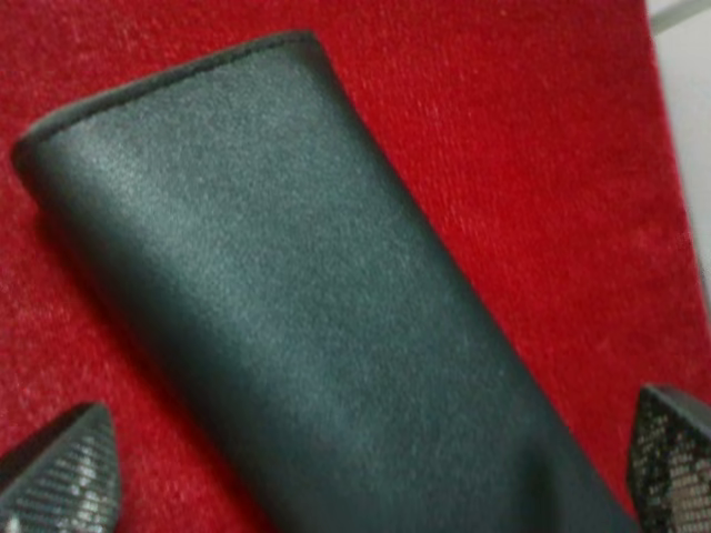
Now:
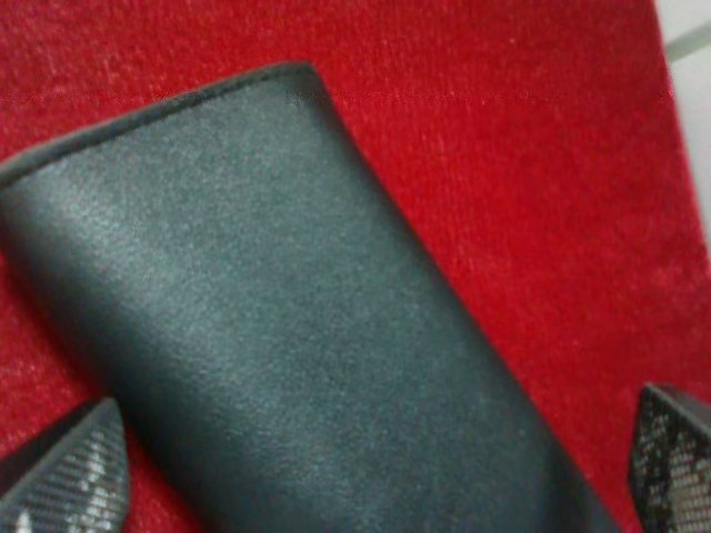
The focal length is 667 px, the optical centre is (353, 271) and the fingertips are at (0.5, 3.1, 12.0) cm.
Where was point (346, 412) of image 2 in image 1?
[343, 348]
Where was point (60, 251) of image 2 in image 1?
[91, 199]
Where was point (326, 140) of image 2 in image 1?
[327, 104]
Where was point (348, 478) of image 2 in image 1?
[344, 405]
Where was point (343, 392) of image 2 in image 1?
[341, 331]
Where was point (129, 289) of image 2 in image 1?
[152, 234]
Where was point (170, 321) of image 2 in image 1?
[188, 263]
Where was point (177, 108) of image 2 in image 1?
[192, 72]
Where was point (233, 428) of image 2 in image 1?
[244, 360]
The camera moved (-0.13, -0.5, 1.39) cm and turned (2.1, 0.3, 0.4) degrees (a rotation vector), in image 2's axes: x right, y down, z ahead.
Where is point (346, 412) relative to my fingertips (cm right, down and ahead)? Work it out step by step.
In image 1: (343, 348)
Lens distortion: small
Corrected for the turn = (343, 348) rotated by (-2.1, -0.3, -0.4) degrees = (340, 373)
Disparity in y = 373 - 412 = -39 px
Pixels from centre = 373 - 271 = 102 px
Depth = (focal length × move down - pixels from centre × move ahead) / disparity = (667 × (-0.5) - 102 × 1.39) / (-39) = (-333.5 - 141.78) / (-39) = -475.28 / (-39) = 12.2 cm
Right of the camera = (x - centre x) × depth / focal length = (346 - 353) × 12.2 / 667 = -0.1 cm
Down from the camera = (y - centre y) × depth / focal length = (412 - 271) × 12.2 / 667 = 2.6 cm
From the fingertips = (right, down, depth) - fingertips = (-0.1, 2.6, 12.2) - (0.5, 3.1, 12.0) = (-0.6, -0.5, 0.2) cm
Between the fingers? yes
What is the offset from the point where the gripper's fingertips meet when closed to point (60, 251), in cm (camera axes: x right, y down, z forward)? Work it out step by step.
In image 1: (91, 199)
Lens distortion: small
Corrected for the turn = (91, 199) rotated by (-2.1, -0.3, -0.4) degrees = (87, 225)
Disparity in x = 87 - 60 = 27 px
Pixels from centre = 87 - 353 = -266 px
Depth = (focal length × move right - pixels from centre × move ahead) / disparity = (667 × (-0.13) - (-266) × 1.39) / 27 = (-86.71 - (-369.74)) / 27 = 283.03 / 27 = 10.5 cm
Right of the camera = (x - centre x) × depth / focal length = (60 - 353) × 10.5 / 667 = -4.6 cm
Down from the camera = (y - centre y) × depth / focal length = (251 - 271) × 10.5 / 667 = -0.3 cm
From the fingertips = (right, down, depth) - fingertips = (-4.6, -0.3, 10.5) - (0.5, 3.1, 12.0) = (-5.1, -3.4, -1.5) cm
Between the fingers? no
